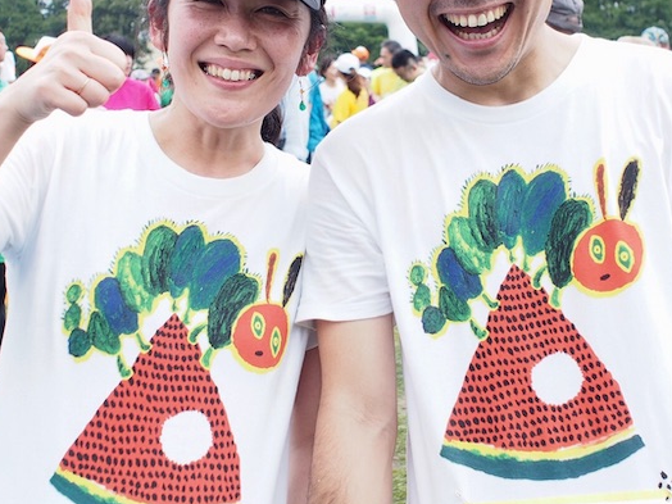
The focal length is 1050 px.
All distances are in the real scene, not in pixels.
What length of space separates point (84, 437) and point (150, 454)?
0.11 m

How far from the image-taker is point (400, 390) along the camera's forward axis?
604cm

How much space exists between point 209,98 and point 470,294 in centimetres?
55

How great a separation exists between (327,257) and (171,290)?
269mm

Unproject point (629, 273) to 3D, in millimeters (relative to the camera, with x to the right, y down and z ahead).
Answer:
(457, 33, 1650)

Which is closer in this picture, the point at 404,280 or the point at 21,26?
the point at 404,280

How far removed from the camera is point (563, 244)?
5.49 feet

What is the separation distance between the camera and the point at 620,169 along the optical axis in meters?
1.67

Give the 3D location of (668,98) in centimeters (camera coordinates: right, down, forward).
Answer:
(54, -25, 169)

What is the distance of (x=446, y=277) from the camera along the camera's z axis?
171 centimetres

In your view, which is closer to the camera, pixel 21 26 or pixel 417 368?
pixel 417 368

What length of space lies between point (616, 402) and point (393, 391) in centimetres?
36

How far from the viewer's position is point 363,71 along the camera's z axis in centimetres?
1287

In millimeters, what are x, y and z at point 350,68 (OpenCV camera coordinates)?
(167, -2083, 11779)

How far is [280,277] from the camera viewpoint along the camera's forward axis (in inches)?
71.9

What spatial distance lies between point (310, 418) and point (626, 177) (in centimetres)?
70

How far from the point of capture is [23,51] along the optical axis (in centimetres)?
309

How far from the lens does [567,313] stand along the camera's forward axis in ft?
5.48

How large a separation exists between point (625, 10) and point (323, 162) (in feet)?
231

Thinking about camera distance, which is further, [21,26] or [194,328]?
[21,26]

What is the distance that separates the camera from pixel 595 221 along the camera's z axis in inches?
65.5
